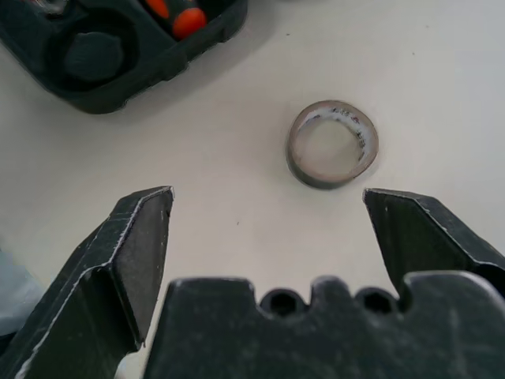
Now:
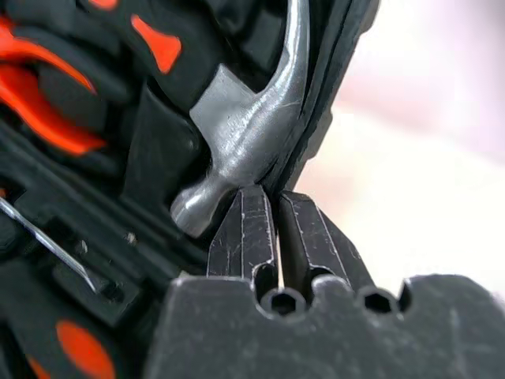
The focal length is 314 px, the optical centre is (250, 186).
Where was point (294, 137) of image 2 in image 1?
out of view
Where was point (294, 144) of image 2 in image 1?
out of view
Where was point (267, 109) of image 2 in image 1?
out of view
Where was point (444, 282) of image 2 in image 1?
on the gripper
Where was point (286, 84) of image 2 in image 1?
out of view
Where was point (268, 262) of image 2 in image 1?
on the gripper
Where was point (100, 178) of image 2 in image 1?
out of view
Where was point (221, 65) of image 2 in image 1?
out of view
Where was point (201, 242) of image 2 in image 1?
out of view
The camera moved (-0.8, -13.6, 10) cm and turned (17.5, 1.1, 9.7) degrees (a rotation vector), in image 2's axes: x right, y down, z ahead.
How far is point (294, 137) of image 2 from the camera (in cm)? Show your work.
Match in image 1: out of view, so can't triangulate
Depth ~ 8.7 cm
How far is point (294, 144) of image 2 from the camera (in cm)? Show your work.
Match in image 1: out of view, so can't triangulate
Depth ~ 8.7 cm
